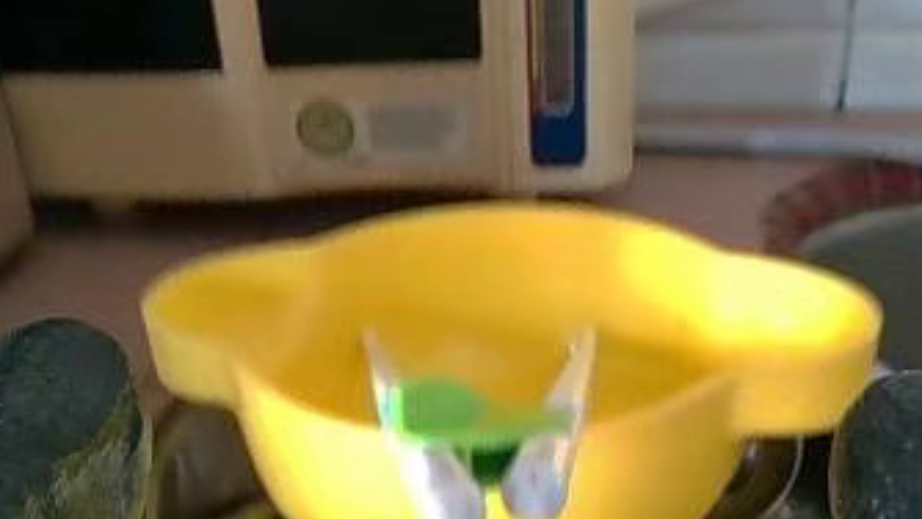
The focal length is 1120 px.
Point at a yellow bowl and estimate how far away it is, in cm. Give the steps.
Position in the image: (749, 379)
Opposite edges: (252, 455), (879, 324)
Apparent size = sqrt((879 - 252)^2 + (455 - 324)^2) = 641 px
Real size: about 12.3 cm
Distance = focal length * real size / apparent size = 1120 * 12.3 / 641 = 21.5 cm
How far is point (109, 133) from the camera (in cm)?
39.0
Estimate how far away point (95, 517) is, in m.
0.086
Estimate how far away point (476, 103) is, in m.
0.365
